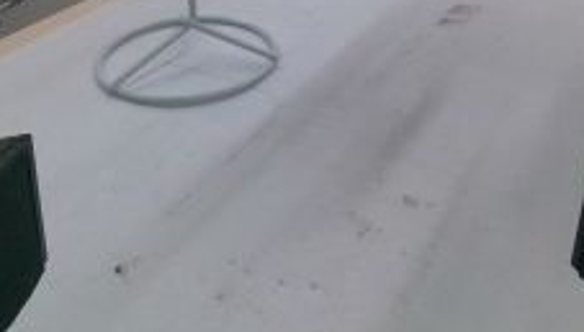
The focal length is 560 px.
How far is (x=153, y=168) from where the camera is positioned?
31.5cm

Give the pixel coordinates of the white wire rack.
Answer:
(186,57)

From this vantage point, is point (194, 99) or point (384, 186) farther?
point (194, 99)

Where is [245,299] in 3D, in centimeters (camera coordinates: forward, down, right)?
(24.4, 5.7, -2.0)

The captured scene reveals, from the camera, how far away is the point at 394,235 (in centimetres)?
27.3

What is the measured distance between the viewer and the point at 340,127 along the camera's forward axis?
344 millimetres

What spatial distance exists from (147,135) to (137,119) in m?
0.020

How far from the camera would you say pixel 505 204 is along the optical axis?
0.290 m

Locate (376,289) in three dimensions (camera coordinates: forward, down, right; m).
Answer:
(0.248, 0.053, 0.036)

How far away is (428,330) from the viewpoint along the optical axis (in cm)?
23.2

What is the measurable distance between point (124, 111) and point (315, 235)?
0.541ft

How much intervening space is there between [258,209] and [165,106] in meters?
0.120

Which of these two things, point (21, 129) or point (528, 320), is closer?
point (528, 320)

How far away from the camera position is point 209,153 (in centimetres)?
32.5

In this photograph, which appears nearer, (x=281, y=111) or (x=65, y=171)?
(x=65, y=171)

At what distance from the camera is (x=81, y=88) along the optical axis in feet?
1.267

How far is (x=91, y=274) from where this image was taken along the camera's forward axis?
25.5 cm
